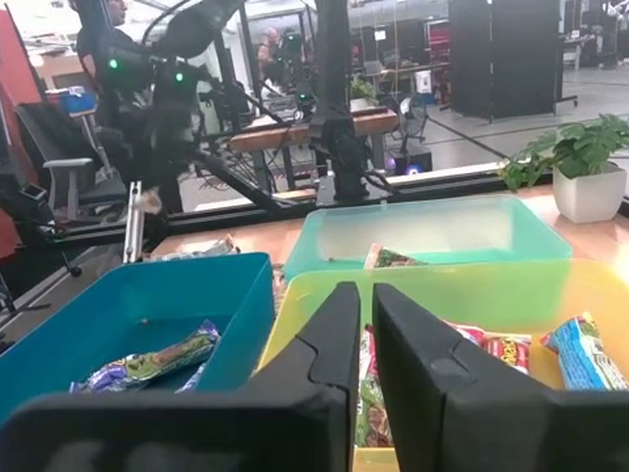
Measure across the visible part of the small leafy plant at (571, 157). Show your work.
Physical size ≈ 6.4 cm
Opposite edges: (563, 126), (577, 176)
Size in pixels = sqrt((577 - 563)^2 + (176 - 126)^2) = 52 px
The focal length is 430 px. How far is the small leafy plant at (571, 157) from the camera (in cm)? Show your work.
Distance = focal length * physical size / size in pixels = 430 * 6.4 / 52 = 52.9 cm
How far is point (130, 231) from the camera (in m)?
0.671
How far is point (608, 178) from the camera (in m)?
0.521
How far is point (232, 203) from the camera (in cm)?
80.0
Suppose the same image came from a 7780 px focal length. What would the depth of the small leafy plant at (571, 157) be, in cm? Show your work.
Distance = focal length * physical size / size in pixels = 7780 * 6.4 / 52 = 957.5 cm
